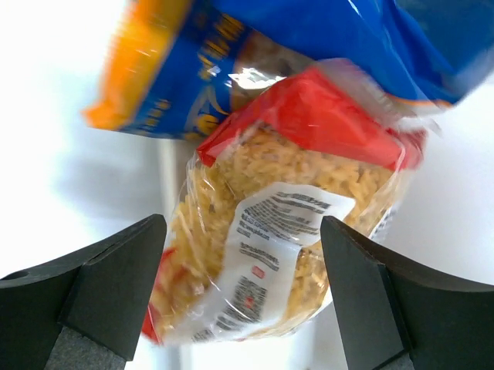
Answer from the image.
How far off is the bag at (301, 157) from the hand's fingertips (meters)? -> 0.042
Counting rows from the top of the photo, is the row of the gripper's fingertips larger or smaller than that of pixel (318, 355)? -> smaller
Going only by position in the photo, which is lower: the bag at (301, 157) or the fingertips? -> the fingertips
